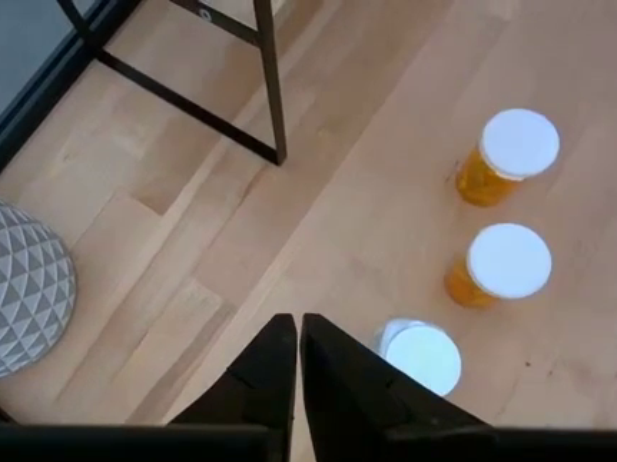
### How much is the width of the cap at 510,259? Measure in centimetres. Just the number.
4.6

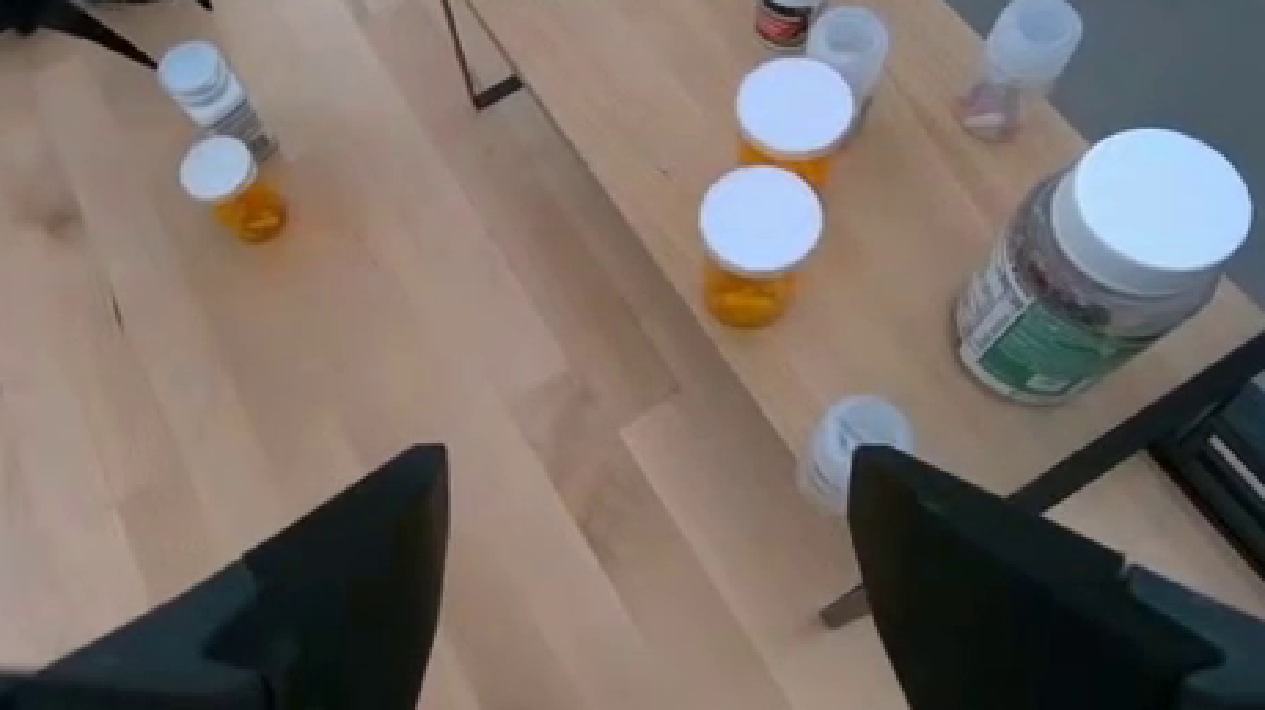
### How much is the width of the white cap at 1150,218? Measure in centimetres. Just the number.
4.9

